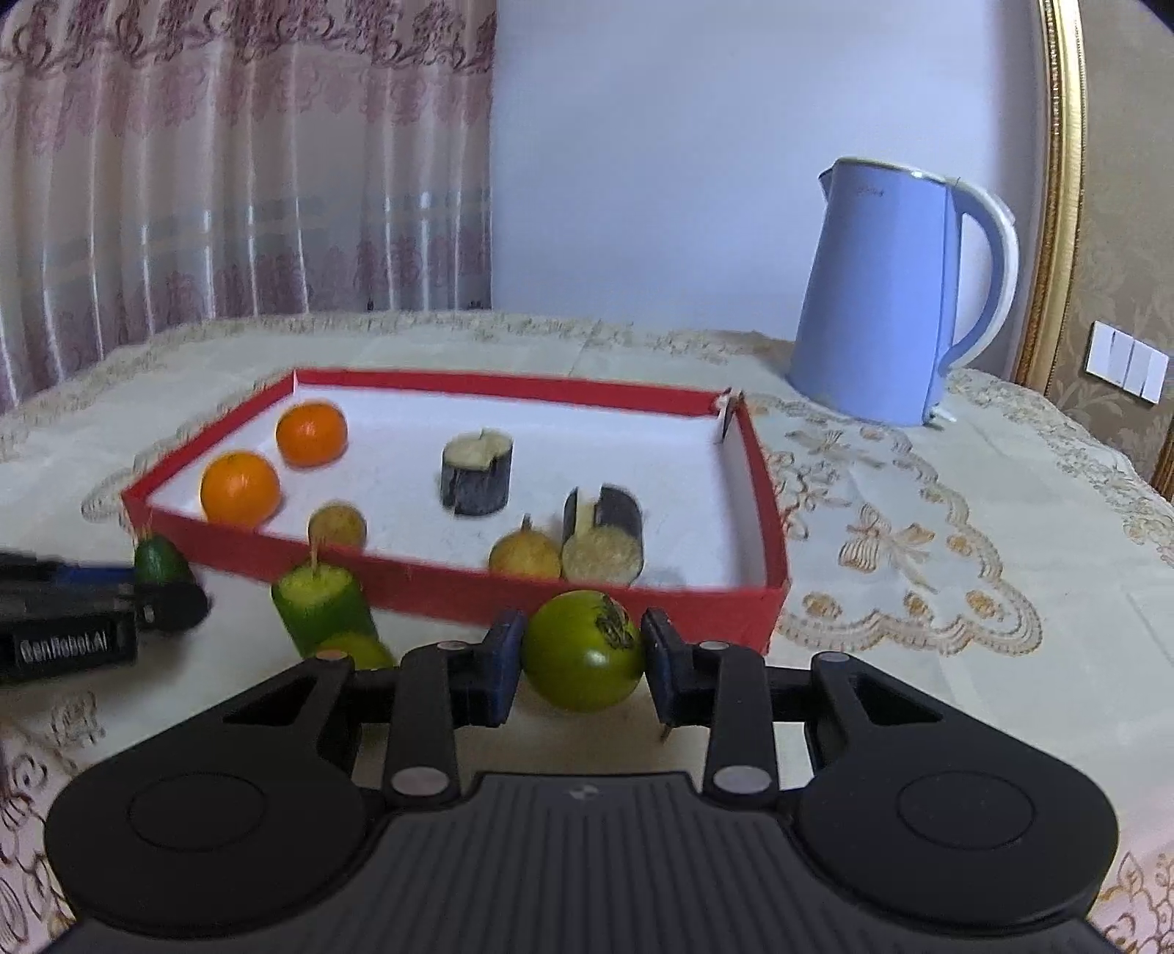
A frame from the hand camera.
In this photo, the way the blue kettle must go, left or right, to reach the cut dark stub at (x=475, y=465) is left.
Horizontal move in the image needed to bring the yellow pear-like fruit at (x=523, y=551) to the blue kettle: right.
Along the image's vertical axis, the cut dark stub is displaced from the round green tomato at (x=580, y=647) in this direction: up.
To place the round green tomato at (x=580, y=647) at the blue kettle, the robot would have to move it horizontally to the right in the image.
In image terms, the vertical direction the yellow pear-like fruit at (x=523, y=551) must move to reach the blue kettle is up.
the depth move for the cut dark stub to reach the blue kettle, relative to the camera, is farther
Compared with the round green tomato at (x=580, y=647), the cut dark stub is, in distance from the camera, farther.
